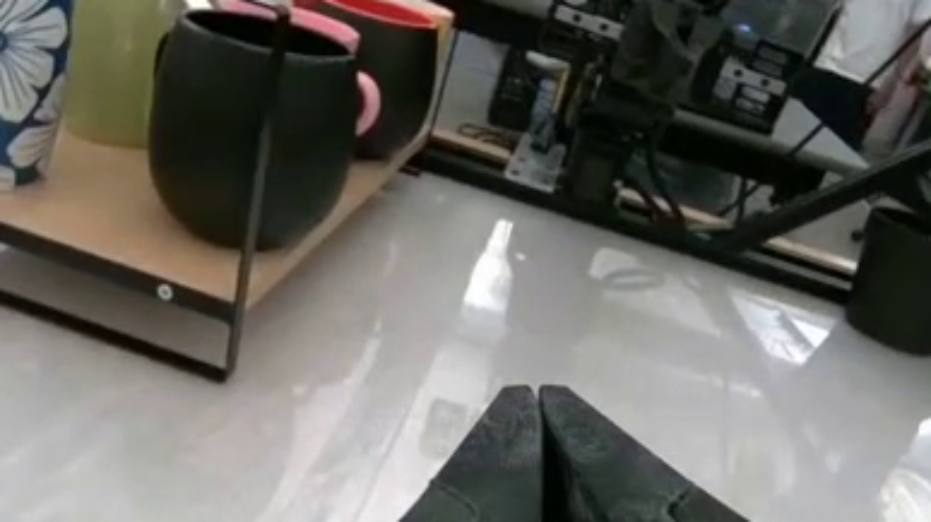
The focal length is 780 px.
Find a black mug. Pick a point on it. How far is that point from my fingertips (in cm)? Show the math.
Where the fingertips would meet: at (535, 434), depth ≈ 11.0 cm
Black mug: at (212, 54), depth ≈ 34.4 cm
Ahead = object depth - fingertip depth = 34.4 - 11.0 = 23.4 cm
Right of the fingertips ≈ -12.1 cm
Down from the fingertips ≈ -12.7 cm
Distance = sqrt(ahead^2 + right^2 + down^2) = sqrt(23.4^2 + (-12.1)^2 + (-12.7)^2) = 29.2 cm
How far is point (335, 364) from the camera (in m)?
0.43
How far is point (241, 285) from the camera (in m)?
0.37
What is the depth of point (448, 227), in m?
0.65
